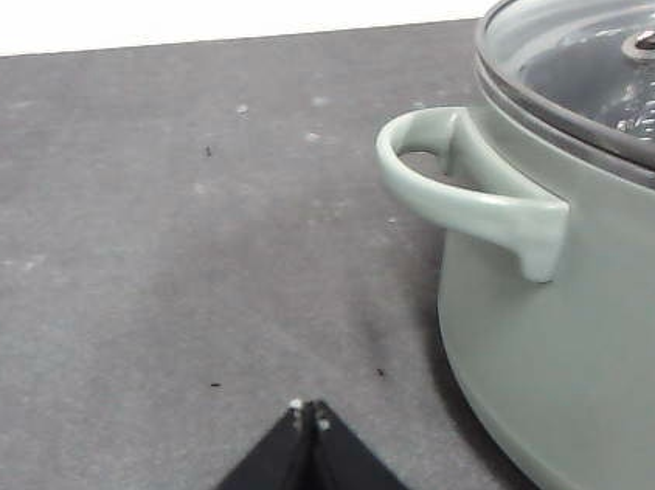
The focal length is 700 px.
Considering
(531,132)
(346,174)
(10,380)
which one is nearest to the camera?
(531,132)

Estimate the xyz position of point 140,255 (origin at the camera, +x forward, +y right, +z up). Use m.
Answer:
(0.390, -0.104, -0.006)

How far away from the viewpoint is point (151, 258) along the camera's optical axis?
1.275 feet

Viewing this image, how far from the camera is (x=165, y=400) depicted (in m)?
0.294

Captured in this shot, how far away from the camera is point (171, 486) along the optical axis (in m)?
0.257

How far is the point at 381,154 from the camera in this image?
0.219 meters

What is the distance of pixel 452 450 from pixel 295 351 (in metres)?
0.086

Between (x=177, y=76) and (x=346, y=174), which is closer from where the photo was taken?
(x=346, y=174)

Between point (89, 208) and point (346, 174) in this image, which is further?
point (346, 174)

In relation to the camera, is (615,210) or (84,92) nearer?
(615,210)

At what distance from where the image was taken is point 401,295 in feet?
1.167

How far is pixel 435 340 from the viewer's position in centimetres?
32.6

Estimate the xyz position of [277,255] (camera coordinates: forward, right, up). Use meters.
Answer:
(0.389, -0.028, -0.006)

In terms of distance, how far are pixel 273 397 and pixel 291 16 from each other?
21.20 inches

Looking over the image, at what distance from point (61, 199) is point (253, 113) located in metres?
0.177

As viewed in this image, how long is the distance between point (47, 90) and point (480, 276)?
0.506 metres

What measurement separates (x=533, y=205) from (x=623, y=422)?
6.5 centimetres

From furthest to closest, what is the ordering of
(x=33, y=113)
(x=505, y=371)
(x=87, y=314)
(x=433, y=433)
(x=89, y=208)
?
(x=33, y=113) → (x=89, y=208) → (x=87, y=314) → (x=433, y=433) → (x=505, y=371)

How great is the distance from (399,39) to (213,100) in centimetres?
22.4

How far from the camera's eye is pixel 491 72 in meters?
0.221

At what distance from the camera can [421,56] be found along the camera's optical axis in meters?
0.666

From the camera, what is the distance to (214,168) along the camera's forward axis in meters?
0.483

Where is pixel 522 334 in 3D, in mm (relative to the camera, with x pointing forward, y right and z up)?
(214, 59, -27)
